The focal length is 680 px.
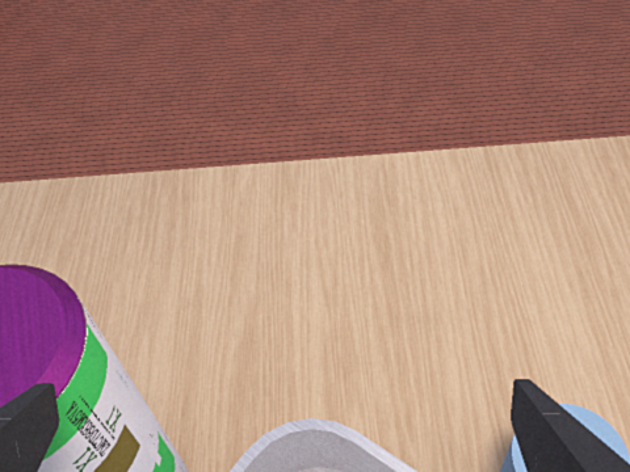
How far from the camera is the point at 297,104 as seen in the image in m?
1.411

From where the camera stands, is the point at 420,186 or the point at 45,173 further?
the point at 45,173

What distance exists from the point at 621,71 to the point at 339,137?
0.615 m

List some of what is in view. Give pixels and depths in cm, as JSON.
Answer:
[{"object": "can", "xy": [24, 348], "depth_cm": 16.8}]

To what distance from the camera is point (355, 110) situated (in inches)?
54.57

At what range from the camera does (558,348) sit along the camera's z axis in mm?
303

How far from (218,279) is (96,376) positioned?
0.533ft

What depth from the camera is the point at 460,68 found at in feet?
4.739

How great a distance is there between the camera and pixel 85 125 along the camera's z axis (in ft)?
4.647

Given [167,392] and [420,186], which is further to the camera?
[420,186]

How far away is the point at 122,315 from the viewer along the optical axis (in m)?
0.332

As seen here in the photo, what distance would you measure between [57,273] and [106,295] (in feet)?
0.105

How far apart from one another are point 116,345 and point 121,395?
131mm

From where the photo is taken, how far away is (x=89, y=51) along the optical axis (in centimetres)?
157.1

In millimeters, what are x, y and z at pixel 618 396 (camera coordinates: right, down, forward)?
(130, 69, 287)

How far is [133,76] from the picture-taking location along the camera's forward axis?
1.504 metres

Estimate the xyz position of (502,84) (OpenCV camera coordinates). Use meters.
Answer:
(0.389, -0.315, 1.404)
